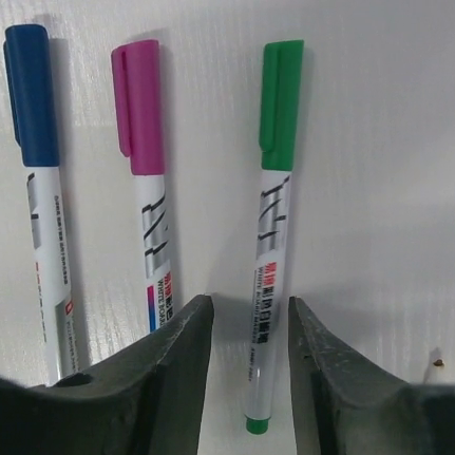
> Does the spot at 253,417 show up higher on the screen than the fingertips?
No.
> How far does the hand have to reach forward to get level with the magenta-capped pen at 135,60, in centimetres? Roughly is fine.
4 cm more.
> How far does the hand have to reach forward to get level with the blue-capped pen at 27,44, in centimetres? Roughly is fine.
4 cm more.
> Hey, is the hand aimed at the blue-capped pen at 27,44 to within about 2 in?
no
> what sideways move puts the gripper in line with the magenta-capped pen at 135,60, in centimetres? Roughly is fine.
Estimate: 4 cm left.
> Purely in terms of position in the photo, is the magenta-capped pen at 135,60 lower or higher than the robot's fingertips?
In the photo, the magenta-capped pen at 135,60 appears higher than the robot's fingertips.
